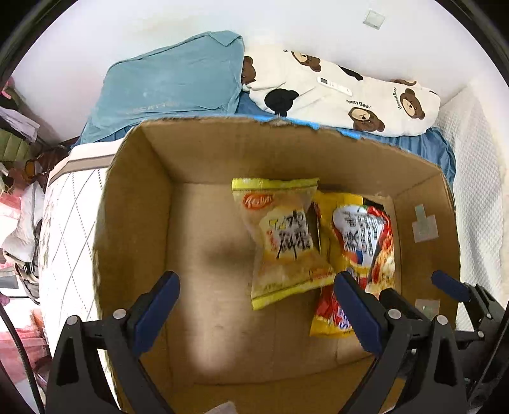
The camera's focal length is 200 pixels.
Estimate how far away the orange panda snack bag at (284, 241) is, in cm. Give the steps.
Physical size ≈ 11.2 cm
Opposite edges: (274, 180), (294, 293)
Size in pixels = √((294 − 274)² + (293 − 180)²) = 115 px
Distance = focal length × physical size ÷ size in pixels = 200 × 11.2 ÷ 115 = 19.5 cm
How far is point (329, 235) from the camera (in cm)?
20.0
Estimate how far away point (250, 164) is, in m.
0.18
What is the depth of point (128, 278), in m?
0.12
